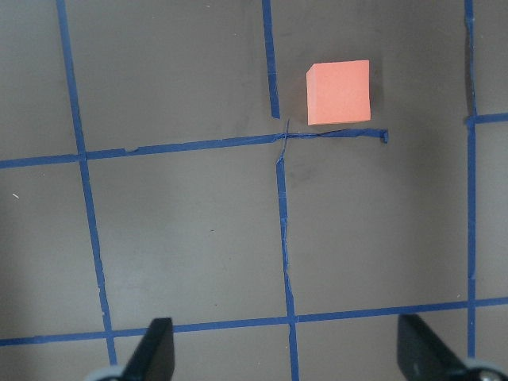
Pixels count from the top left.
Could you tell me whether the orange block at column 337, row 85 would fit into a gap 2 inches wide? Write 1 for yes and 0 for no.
0
